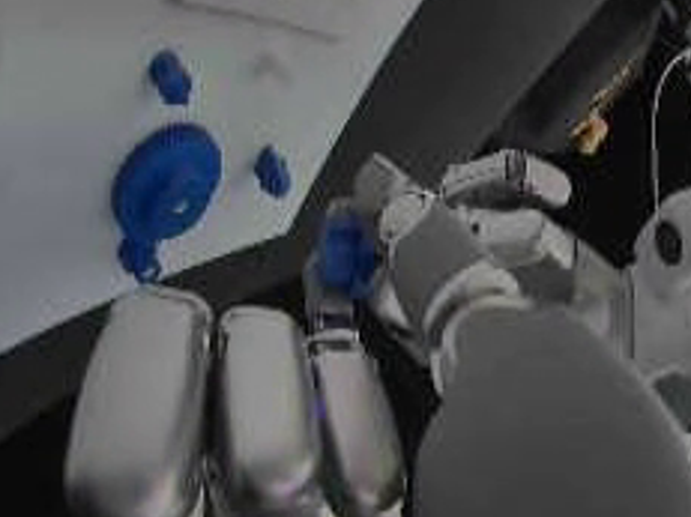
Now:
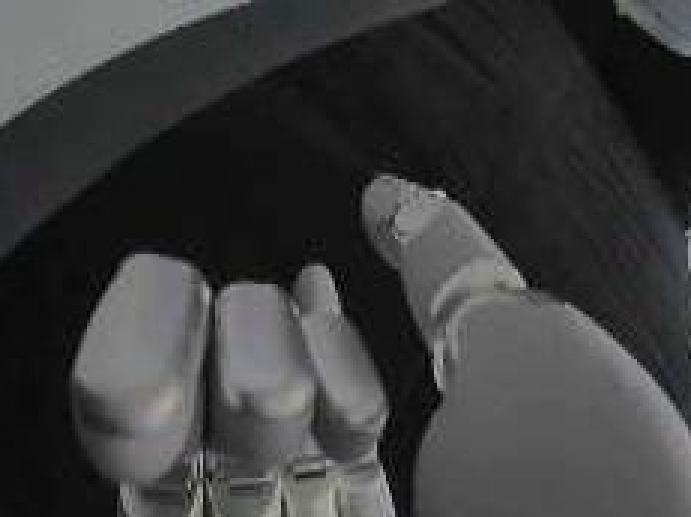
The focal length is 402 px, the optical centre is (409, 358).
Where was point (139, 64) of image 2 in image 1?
[48, 340]
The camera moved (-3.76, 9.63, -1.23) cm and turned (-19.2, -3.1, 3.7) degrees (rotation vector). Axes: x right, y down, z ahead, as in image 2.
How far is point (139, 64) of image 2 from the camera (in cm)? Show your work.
Match in image 1: (48, 340)
Lens distortion: too large to triangulate
Depth ≈ 20.1 cm
